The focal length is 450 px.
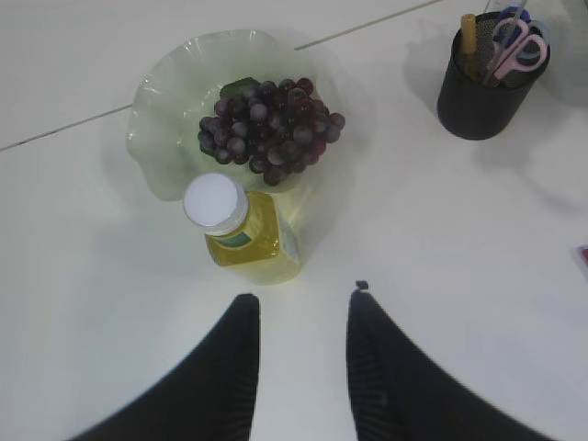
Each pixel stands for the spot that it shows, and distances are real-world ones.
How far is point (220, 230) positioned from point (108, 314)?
0.27 metres

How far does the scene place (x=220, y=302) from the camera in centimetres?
48.4

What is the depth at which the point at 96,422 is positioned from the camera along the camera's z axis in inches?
18.41

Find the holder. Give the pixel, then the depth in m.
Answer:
[487,84], 0.437 m

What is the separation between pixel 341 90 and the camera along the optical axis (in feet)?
1.77

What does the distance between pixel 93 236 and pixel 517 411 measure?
47.7 cm

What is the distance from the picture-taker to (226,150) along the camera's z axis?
0.47m

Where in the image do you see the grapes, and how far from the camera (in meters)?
[265, 133], 0.464 meters

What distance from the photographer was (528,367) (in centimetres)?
41.6

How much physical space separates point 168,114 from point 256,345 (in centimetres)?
47.3

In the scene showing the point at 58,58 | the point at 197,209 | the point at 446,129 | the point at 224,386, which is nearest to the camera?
the point at 224,386

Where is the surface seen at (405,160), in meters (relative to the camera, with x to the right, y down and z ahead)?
(0.122, -0.051, 0.499)

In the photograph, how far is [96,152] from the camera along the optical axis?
569 millimetres

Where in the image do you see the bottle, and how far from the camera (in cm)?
(240, 226), 31.6 cm

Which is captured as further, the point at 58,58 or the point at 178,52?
the point at 58,58

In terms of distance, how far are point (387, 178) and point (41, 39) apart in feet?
1.72

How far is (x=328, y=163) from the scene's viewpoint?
513 millimetres

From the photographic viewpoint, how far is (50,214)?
55.3cm

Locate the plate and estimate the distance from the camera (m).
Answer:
(152, 102), 0.524 m

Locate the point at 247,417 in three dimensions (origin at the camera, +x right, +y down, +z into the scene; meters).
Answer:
(-0.010, 0.047, 0.100)

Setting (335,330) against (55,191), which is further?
(55,191)
